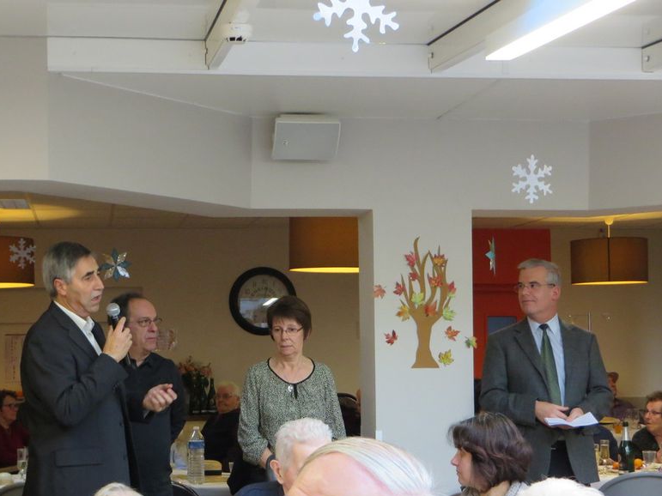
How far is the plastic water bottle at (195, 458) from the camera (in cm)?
630.5
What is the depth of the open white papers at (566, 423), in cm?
494.9
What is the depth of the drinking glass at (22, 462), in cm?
698.0
